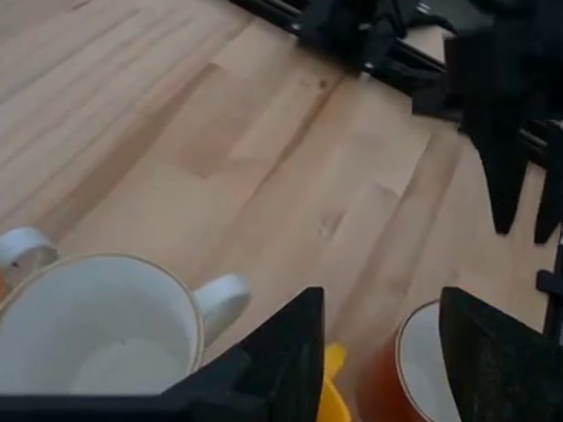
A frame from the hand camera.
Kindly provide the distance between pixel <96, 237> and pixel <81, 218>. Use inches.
0.9
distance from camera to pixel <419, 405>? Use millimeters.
276
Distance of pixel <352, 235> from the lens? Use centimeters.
47.8
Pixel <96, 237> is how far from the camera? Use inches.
17.0
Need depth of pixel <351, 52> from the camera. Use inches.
24.5
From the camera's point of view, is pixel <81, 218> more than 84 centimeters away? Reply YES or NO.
NO.
